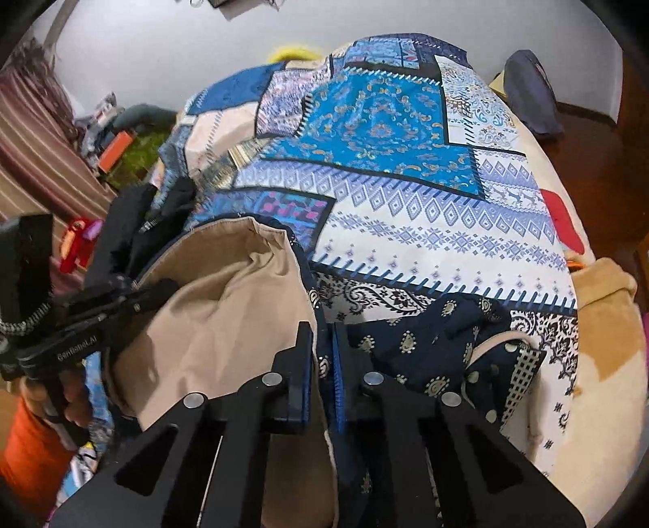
How far back from the lens is pixel x=227, y=292? No need to be exact. 16 centimetres
Pixel x=444, y=319: more than 30 centimetres from the lens or not? Return a boolean. False
Depth to pixel x=483, y=215, please. No need to be exact. 19 centimetres
Camera distance of pixel x=130, y=375? No need to be exact. 14 centimetres
how far away is pixel x=368, y=150 from the camera in this shot
No need to be exact. 25 centimetres
Work out how far pixel x=384, y=112 is from the camera's viewpoint. No need to be exact. 30 centimetres
Where along the depth axis is pixel x=161, y=241, counting from the camera? No need to be exact. 31 centimetres
Can you measure pixel x=227, y=292 to pixel x=368, y=150? No need to be exact. 21 centimetres
